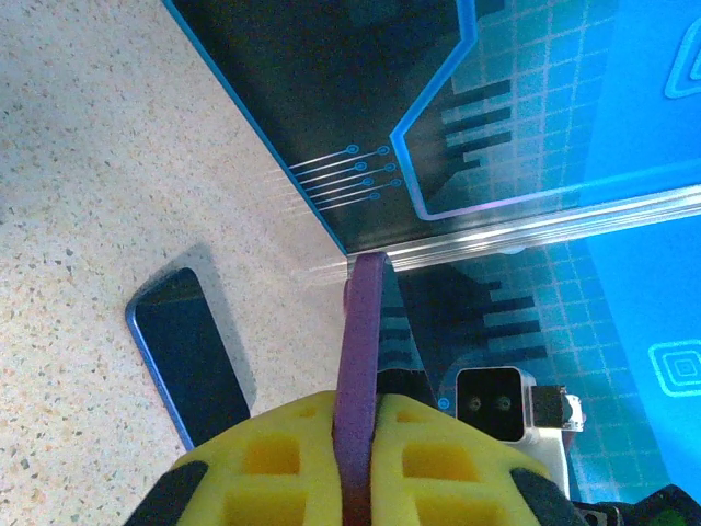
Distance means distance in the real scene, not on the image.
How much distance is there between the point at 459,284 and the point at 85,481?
0.643 meters

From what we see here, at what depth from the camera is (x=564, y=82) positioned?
1.664 feet

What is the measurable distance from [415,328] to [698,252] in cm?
45.5

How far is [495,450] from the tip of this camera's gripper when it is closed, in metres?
0.035

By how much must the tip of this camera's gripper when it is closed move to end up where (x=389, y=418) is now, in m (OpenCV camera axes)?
(0.006, -0.006, -0.016)

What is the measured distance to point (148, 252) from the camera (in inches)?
11.53

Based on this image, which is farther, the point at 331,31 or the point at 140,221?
the point at 331,31

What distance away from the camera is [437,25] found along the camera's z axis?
441mm

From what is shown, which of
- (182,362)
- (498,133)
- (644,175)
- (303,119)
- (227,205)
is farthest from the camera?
(644,175)

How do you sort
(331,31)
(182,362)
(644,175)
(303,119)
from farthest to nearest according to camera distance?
(644,175) > (303,119) > (331,31) > (182,362)

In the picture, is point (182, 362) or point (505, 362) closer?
point (182, 362)

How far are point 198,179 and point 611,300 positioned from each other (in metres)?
0.634

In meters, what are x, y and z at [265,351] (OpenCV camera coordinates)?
(-0.084, 0.088, 0.423)

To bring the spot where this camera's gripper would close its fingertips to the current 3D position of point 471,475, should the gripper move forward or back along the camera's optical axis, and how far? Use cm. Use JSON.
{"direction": "back", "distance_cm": 2.9}

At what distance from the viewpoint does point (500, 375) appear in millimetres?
253

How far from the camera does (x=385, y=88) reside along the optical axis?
504mm

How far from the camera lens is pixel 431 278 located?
78.8 cm

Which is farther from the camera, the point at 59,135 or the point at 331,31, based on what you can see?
the point at 331,31

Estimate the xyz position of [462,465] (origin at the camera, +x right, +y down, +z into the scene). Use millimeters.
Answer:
(18, 32, 67)

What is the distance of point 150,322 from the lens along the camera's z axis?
26.9 centimetres

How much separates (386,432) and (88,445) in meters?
0.220

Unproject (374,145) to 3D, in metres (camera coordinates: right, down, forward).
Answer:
(0.032, -0.161, 0.585)

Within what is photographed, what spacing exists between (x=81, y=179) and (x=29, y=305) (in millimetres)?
83

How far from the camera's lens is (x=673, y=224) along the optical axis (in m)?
0.686

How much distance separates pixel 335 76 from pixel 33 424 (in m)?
0.430

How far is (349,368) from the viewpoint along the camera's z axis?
82 mm

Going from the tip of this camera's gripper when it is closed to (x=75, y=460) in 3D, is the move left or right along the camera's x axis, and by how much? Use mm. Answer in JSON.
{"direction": "left", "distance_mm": 141}
